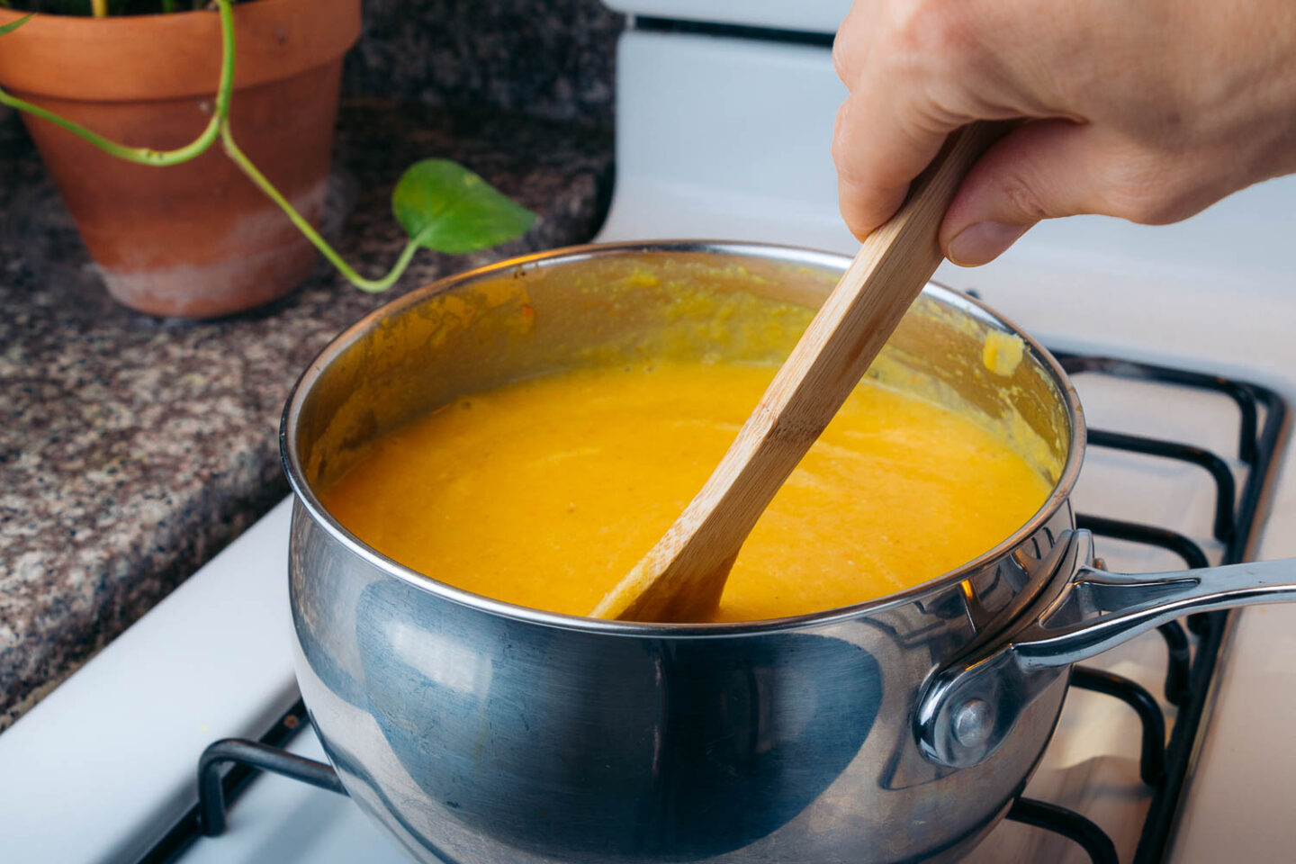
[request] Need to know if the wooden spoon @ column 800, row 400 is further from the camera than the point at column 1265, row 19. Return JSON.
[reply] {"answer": true}
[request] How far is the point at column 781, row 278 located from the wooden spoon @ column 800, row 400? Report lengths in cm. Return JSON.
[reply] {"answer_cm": 15.4}
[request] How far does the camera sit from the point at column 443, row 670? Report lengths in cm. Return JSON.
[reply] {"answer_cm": 39.5}
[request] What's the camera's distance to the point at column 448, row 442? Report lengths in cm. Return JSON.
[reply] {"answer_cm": 59.3}
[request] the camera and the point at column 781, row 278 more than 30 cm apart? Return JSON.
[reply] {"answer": true}
